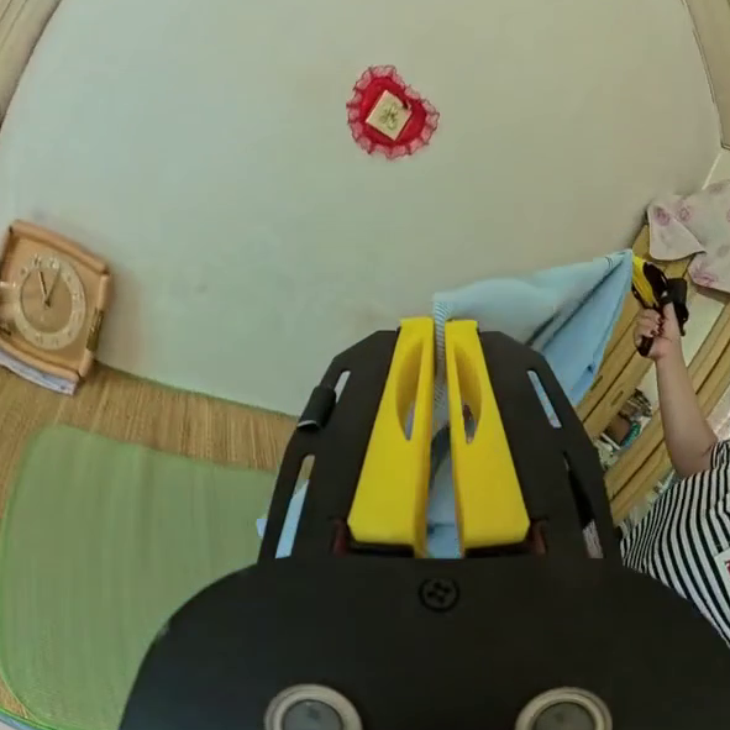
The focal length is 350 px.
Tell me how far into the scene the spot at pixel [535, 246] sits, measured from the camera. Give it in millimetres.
1372 millimetres.
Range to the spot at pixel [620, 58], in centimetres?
88 centimetres.
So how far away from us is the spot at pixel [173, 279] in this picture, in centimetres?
98 centimetres.
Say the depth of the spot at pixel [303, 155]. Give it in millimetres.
895 millimetres.
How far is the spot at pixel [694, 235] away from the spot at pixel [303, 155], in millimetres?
1960 millimetres.
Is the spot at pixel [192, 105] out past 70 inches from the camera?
No.
